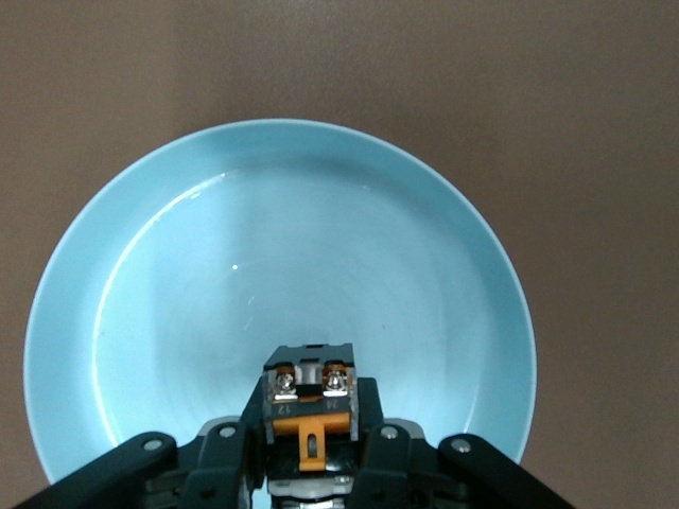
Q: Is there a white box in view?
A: No
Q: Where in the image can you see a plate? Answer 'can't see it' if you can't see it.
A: (264, 233)
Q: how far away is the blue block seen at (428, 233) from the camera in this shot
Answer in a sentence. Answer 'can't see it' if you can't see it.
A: can't see it
